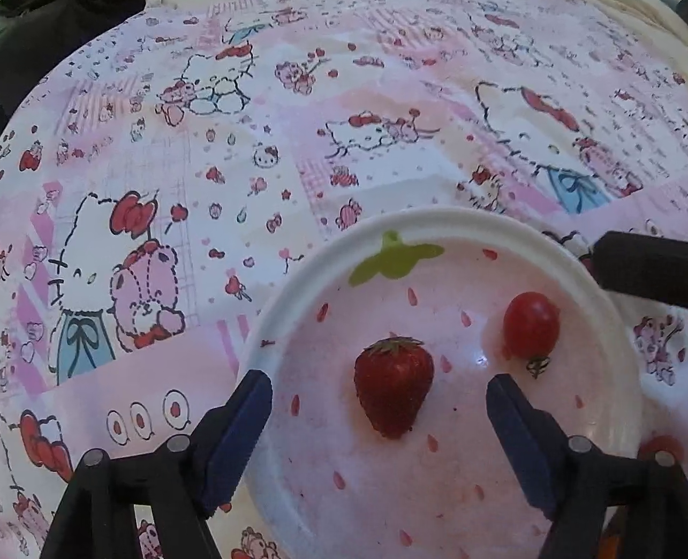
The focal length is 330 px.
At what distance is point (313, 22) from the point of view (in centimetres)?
28.8

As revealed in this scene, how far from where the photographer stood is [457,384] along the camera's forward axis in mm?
150

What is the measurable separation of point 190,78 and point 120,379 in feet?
0.879

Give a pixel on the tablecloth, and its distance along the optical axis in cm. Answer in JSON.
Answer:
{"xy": [323, 123], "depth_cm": 21.5}

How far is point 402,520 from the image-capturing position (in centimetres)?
12.0

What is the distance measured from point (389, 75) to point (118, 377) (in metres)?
0.286

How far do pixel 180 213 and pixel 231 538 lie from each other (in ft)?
0.571

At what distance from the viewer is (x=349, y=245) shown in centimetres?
15.7

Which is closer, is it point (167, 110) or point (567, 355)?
point (567, 355)

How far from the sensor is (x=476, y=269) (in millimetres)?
167

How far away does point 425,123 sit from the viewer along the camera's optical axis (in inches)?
8.11

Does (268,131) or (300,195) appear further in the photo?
(268,131)

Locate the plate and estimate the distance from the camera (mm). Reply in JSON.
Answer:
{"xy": [483, 222], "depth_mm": 162}

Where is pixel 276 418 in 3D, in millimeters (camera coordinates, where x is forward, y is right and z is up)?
(130, -30, -59)

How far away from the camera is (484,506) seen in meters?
0.120

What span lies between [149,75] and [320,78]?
0.635 feet

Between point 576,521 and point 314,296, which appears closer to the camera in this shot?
point 576,521

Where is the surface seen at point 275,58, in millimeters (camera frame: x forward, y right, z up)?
(257, -70, 208)

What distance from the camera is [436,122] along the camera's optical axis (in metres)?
0.204
